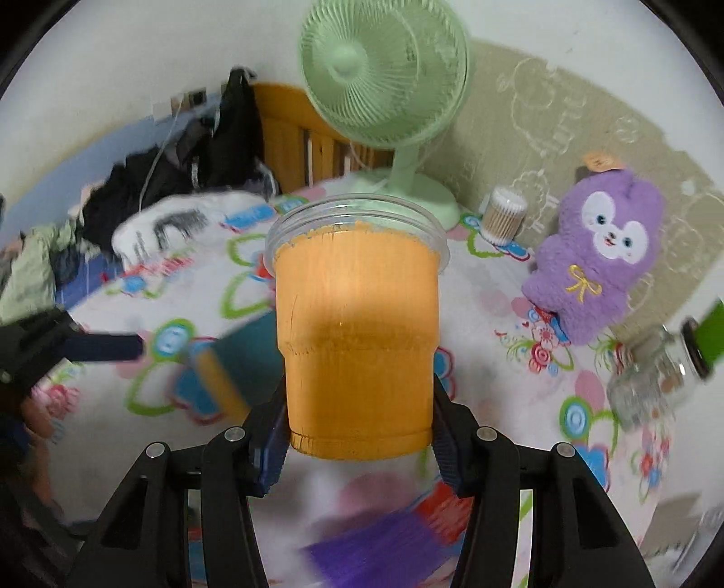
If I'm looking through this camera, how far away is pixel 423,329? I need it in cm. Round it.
9 centimetres
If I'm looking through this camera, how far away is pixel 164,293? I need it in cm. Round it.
27 centimetres
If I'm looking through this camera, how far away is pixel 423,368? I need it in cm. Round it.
9 centimetres
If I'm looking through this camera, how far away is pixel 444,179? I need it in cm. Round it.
43 centimetres
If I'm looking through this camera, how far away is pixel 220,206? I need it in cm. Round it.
56 centimetres
